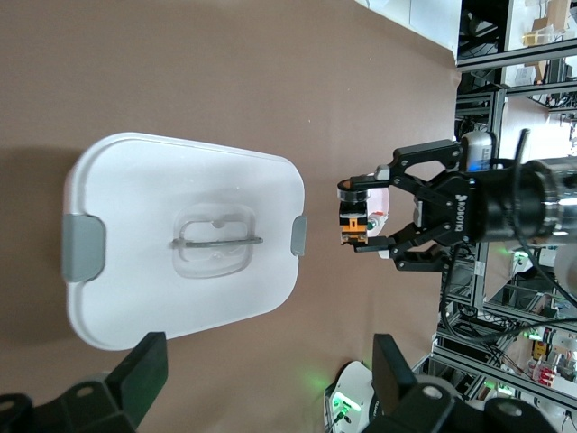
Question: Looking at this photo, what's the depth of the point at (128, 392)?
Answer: Approximately 11.7cm.

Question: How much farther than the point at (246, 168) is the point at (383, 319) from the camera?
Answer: Approximately 67.0cm.

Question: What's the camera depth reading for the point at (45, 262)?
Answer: Approximately 44.9cm.

